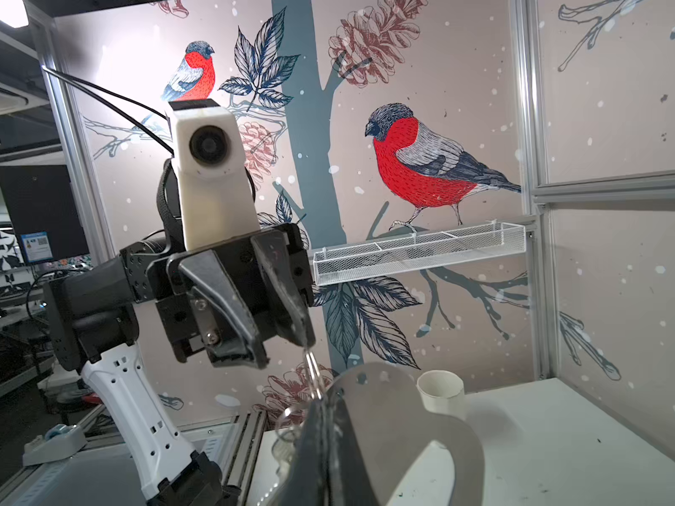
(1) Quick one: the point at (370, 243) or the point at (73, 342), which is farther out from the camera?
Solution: point at (370, 243)
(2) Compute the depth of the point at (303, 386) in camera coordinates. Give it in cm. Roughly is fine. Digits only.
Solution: 74
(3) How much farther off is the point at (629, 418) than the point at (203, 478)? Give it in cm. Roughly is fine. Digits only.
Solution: 17
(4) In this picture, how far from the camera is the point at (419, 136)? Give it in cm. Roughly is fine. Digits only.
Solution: 68
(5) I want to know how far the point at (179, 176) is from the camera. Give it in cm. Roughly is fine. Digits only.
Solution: 16
